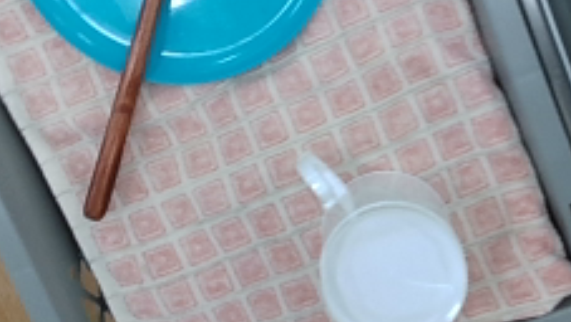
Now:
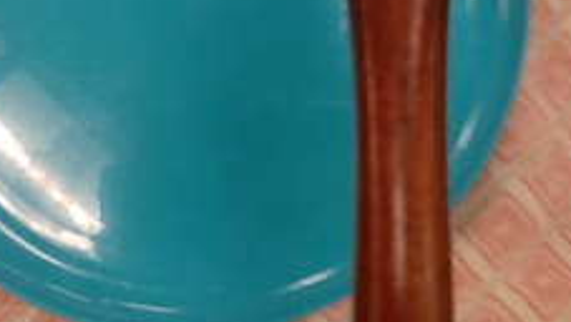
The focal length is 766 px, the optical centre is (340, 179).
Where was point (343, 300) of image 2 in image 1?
[203, 86]
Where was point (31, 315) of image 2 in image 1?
[53, 36]
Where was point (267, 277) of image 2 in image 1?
[167, 60]
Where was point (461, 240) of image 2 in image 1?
[270, 77]
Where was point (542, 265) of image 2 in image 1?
[307, 105]
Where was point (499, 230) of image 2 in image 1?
[289, 79]
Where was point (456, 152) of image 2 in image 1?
[277, 31]
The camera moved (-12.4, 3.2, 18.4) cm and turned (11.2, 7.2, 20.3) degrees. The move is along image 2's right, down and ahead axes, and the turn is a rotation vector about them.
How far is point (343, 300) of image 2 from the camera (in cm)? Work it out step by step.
Match in image 1: (203, 86)
Lens distortion: small
Without the rotation = (203, 86) rotated by (-11.2, -7.2, -20.3) degrees = (104, 305)
Disparity in x = 104 - 343 = -239 px
Pixels from centre = 104 - 340 = -236 px
Depth = (focal length * move right - pixels from centre * move ahead) / disparity = (766 * (-12.4) - (-236) * 18.4) / (-239) = (-9498.4 - (-4342.4)) / (-239) = -5156 / (-239) = 21.6 cm
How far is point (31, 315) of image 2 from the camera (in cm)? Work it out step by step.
Match in image 1: (53, 36)
Lens distortion: small
Without the rotation = (53, 36) rotated by (-11.2, -7.2, -20.3) degrees = (-67, 312)
Disparity in x = -67 - 31 = -98 px
Pixels from centre = -67 - 340 = -407 px
Depth = (focal length * move right - pixels from centre * move ahead) / disparity = (766 * (-12.4) - (-407) * 18.4) / (-98) = (-9498.4 - (-7488.8)) / (-98) = -2009.6 / (-98) = 20.5 cm
